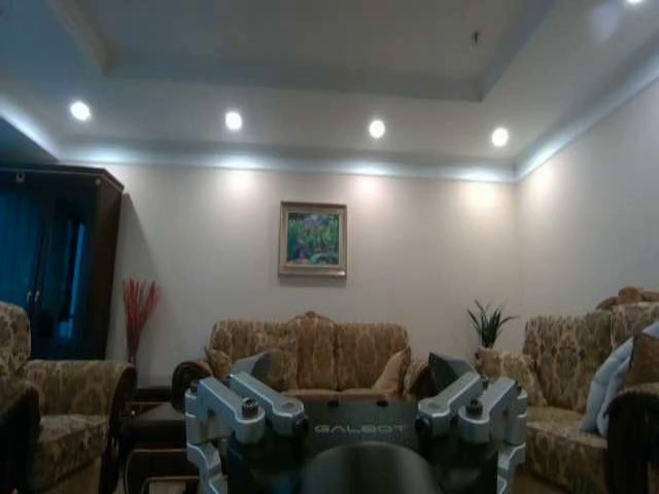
what's the real distance pixel (30, 232) to pixel (109, 95)
a. 4.15m
b. 2.34m
c. 0.74m
d. 1.32m
Answer: d
Find the distance between pixel (462, 275) and the camera.
a. 3.97m
b. 6.15m
c. 2.57m
Answer: a
Distance of pixel (30, 232) from the lens?
a. 1.52m
b. 3.29m
Answer: b
What's the range from the camera to pixel (136, 200)?
a. 3.77m
b. 9.54m
c. 6.00m
d. 2.37m
Answer: a
Looking at this photo, what's the depth of pixel (283, 364)?
a. 6.68m
b. 1.51m
c. 3.18m
Answer: c
What's the range from the camera to pixel (448, 140)?
a. 1.16m
b. 3.87m
c. 1.74m
d. 2.59m
Answer: b
How far do you reckon pixel (283, 364) is from pixel (77, 347)?
a. 0.48m
b. 2.00m
c. 0.24m
d. 0.98m
Answer: b
Determine whether pixel (77, 347) is located at a distance greater than 6m from the camera.
a. Yes
b. No
Answer: b
